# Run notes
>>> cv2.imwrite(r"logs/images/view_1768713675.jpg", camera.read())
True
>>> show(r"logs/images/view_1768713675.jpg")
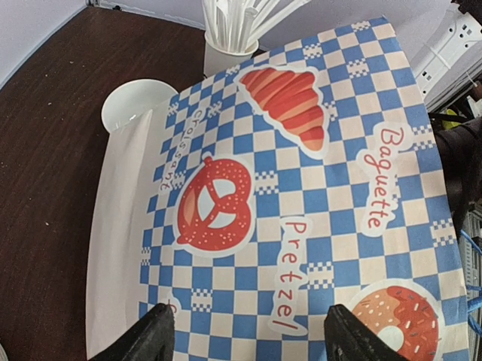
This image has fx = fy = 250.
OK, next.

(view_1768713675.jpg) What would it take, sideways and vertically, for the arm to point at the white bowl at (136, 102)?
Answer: Left by 6.9 inches / up by 2.5 inches
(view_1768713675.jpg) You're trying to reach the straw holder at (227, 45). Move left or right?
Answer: Left
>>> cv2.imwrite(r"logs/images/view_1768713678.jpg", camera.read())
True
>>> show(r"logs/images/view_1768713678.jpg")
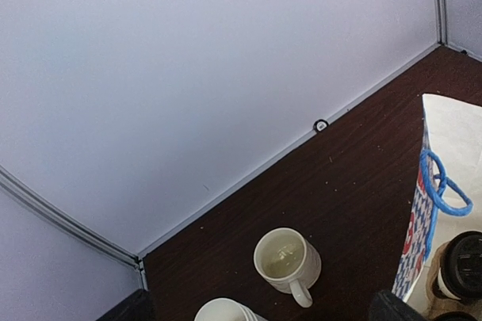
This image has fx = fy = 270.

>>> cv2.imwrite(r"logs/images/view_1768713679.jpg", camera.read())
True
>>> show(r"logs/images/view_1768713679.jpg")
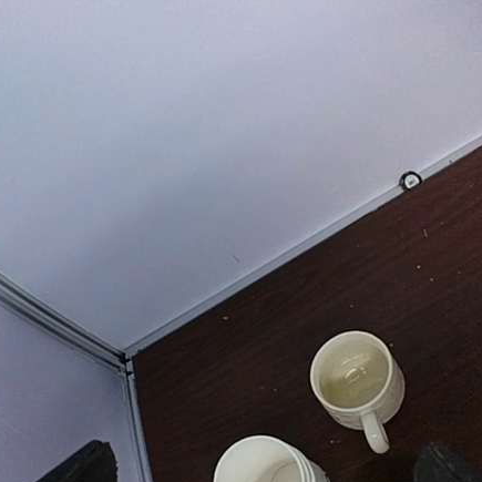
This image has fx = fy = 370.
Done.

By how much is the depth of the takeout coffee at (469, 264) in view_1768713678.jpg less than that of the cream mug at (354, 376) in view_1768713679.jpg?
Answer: 8.2 inches
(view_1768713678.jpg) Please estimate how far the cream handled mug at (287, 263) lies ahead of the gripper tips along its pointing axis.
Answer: 11.7 inches
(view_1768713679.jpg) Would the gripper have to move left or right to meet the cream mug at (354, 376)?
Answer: Right
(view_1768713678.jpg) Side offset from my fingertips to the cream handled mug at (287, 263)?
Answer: Right by 1.8 inches
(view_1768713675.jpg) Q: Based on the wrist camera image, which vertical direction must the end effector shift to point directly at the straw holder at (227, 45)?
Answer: Up
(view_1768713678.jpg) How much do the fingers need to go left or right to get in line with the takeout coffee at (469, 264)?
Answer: Right by 9.6 inches
